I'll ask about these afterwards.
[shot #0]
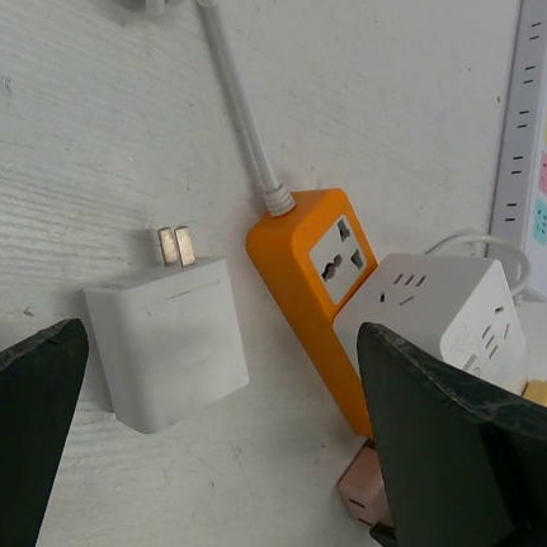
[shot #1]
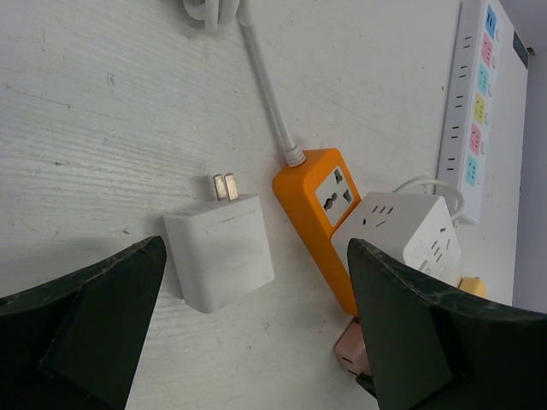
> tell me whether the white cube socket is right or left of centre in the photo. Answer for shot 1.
Right
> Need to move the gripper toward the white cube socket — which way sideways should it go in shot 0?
Right
